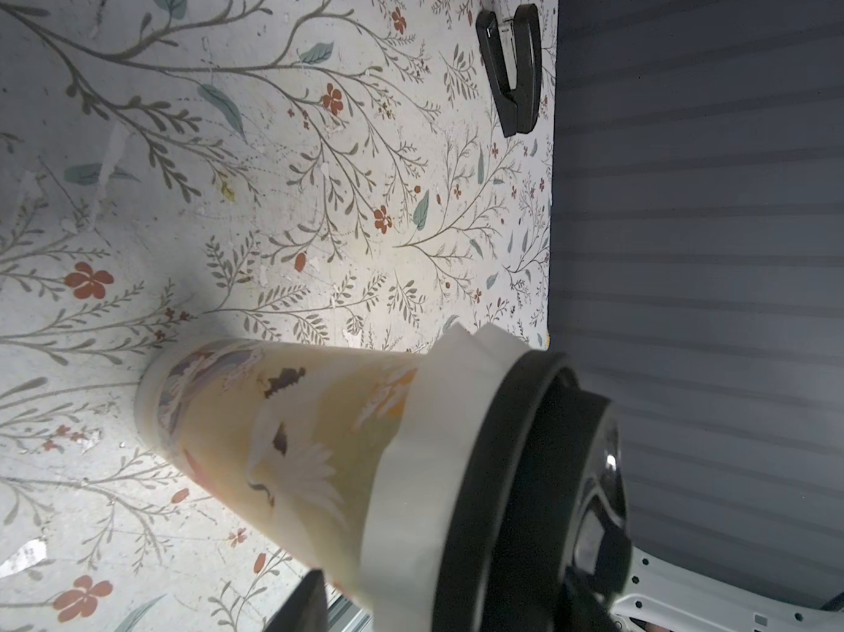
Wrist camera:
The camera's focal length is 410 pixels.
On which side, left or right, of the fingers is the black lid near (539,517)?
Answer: Right.
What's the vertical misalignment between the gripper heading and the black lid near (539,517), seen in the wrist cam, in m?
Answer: Up by 0.026 meters.
